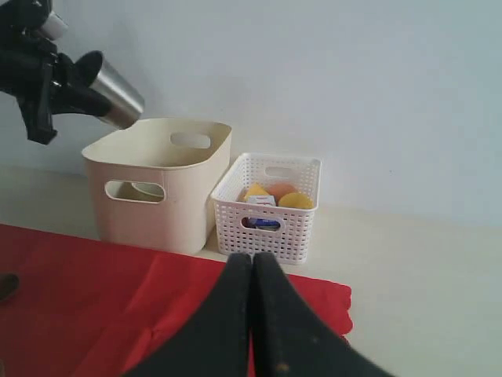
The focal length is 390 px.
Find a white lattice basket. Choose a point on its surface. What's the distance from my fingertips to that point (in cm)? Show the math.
Where the fingertips would meet: pixel (254, 282), depth ≈ 12.0 cm
White lattice basket: pixel (288, 241), depth ≈ 52.5 cm
Ahead = object depth − fingertip depth = 52.5 − 12.0 = 40.5 cm
Right of the fingertips ≈ 5.1 cm
Down from the fingertips ≈ 5.9 cm
Straight-line distance = √(ahead² + right² + down²) = √(40.5² + 5.1² + 5.9²) = 41.2 cm
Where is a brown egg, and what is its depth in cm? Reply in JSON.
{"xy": [281, 188], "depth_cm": 69.8}
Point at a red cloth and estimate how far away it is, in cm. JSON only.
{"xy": [95, 305], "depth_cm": 44.0}
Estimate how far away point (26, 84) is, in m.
0.35
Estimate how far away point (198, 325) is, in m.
0.08
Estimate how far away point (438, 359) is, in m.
0.40
